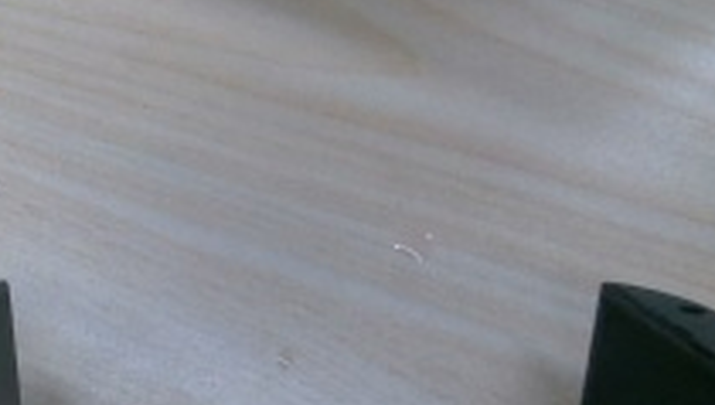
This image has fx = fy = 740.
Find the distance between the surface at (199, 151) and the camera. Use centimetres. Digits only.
12.8
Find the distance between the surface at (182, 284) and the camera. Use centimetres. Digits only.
11.3
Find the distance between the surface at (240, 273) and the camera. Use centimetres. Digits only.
11.6
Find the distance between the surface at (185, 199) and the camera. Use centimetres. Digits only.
12.2
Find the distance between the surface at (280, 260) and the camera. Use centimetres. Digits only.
11.9
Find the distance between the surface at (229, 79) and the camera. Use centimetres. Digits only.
13.9
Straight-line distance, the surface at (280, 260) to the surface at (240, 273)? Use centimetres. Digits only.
0.7
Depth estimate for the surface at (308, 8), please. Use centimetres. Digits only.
15.2
